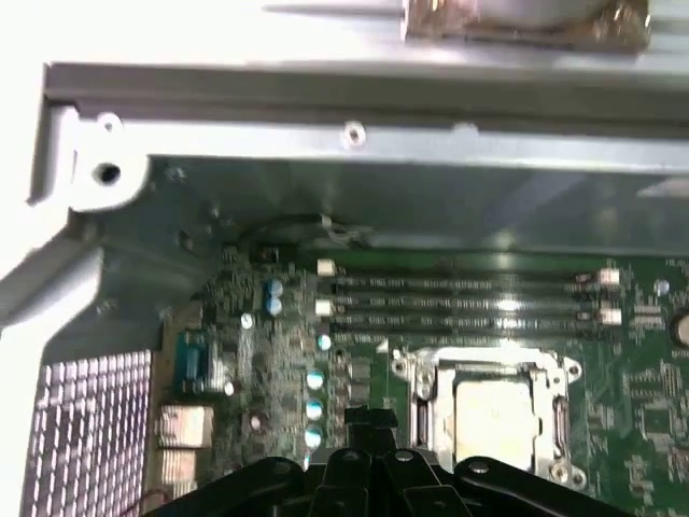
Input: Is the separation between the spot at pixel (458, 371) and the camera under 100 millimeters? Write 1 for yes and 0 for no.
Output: 0
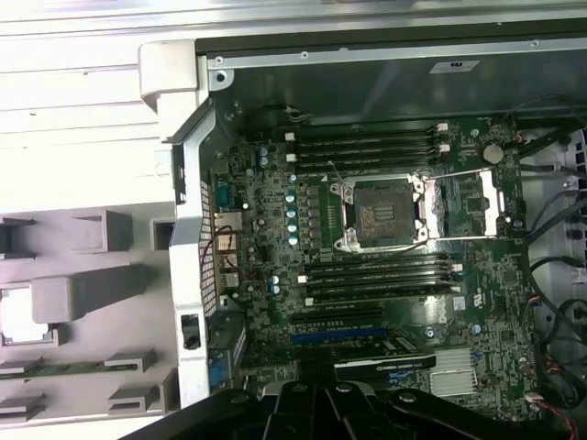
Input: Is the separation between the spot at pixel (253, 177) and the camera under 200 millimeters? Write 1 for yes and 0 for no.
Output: 0
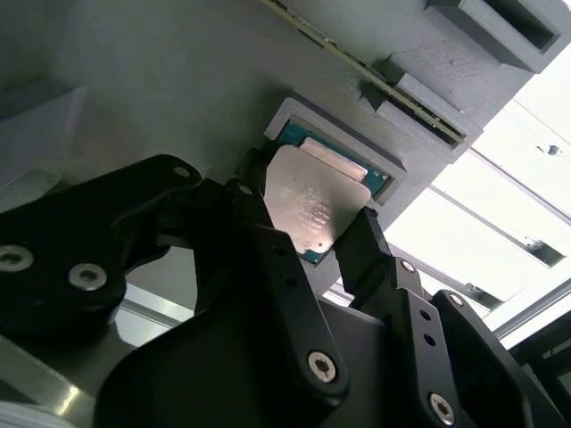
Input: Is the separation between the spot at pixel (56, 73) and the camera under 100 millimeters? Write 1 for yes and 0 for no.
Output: 0
